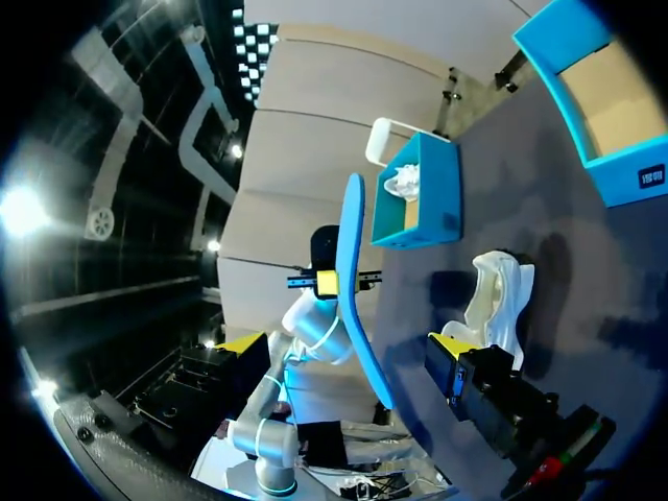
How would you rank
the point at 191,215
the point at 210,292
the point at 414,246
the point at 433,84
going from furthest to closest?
the point at 210,292, the point at 191,215, the point at 433,84, the point at 414,246

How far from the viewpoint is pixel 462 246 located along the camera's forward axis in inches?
20.63

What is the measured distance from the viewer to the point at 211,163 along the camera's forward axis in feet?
14.39

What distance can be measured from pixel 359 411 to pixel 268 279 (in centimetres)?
183.0

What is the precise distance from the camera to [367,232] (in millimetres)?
2005

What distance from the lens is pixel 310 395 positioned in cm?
194.1

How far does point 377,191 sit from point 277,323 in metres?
1.63

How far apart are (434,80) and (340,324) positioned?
2452mm

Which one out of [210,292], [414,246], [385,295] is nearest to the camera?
[414,246]

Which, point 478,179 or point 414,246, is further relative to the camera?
point 414,246

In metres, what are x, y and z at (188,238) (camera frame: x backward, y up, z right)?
(-4.446, 0.458, -4.008)

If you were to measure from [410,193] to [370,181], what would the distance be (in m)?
1.38

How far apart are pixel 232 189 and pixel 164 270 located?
108.04 inches

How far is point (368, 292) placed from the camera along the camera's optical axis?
192.2 cm

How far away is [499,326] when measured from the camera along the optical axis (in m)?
0.28

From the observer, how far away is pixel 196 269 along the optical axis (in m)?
4.90

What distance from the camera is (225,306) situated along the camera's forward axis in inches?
71.84

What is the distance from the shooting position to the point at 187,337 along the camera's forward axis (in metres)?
4.60

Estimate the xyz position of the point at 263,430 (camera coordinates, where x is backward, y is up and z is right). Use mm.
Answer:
(-402, -446, -218)

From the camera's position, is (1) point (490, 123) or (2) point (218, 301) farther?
(2) point (218, 301)

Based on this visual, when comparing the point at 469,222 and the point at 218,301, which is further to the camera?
the point at 218,301

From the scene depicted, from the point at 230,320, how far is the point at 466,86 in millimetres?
3316

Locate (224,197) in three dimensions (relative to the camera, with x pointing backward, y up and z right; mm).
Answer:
(-5060, 1573, -3288)
